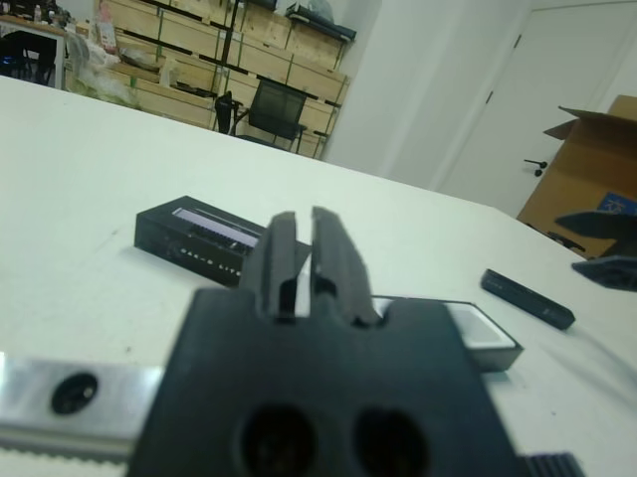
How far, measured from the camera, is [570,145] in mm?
2009

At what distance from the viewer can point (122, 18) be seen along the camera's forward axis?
2462mm

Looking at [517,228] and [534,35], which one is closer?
[517,228]

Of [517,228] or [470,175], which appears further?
[470,175]

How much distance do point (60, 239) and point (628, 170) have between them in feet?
8.560

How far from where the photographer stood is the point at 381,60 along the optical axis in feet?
8.269

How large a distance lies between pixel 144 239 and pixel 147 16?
3.226 metres

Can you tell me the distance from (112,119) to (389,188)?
53.3 cm

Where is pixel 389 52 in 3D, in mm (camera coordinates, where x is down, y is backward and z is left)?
(-1608, -2502, -755)

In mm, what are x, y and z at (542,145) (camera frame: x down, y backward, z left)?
(-732, -2248, -1868)

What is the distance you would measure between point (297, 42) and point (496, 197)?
2.246 metres

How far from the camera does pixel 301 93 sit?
2.353 metres

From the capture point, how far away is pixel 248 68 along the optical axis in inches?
103.17

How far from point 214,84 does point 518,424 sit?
308.5 centimetres

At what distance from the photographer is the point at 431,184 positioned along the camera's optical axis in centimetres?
308.7

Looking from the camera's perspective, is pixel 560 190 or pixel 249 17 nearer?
pixel 560 190

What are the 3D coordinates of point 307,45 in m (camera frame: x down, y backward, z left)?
(-1.781, -2.675, -0.054)

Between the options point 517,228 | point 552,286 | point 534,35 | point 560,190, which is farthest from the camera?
point 534,35

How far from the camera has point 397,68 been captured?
8.395ft

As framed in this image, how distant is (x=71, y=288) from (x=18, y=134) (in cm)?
26.4

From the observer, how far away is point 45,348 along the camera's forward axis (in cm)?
11.8

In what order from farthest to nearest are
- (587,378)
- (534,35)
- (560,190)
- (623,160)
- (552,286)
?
1. (534,35)
2. (560,190)
3. (623,160)
4. (552,286)
5. (587,378)

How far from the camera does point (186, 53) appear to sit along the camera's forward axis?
262.3 centimetres
